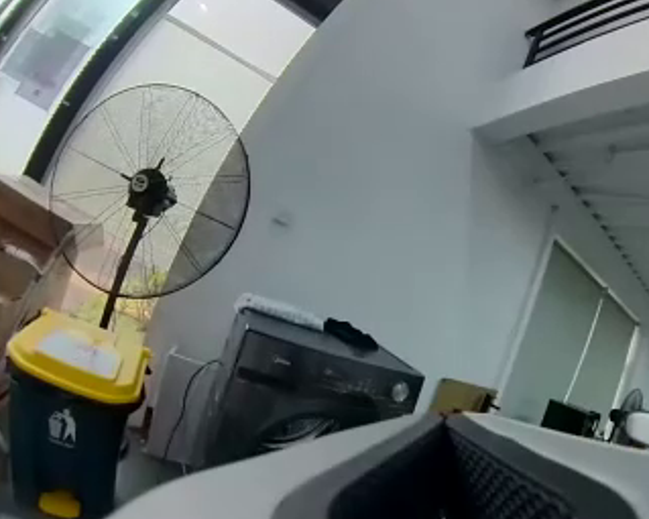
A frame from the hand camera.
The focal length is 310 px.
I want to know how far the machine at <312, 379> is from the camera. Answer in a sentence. Seen from the camera, the machine at <312, 379> lies at a depth of 0.81 metres.
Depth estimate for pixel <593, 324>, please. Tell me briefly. The z-distance from the camera to pixel <593, 324> is 2.66 metres.
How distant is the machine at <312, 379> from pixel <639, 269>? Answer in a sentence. Taking depth into account, pixel <639, 269> and the machine at <312, 379> are 3.97 metres apart.
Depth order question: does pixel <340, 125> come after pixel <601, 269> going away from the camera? no
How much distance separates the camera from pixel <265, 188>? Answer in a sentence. In this image, the depth of pixel <265, 188> is roughly 1.50 metres.
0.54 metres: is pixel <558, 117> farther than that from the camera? yes
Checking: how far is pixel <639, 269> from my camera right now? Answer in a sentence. The distance between the camera and pixel <639, 269> comes out to 2.34 metres.
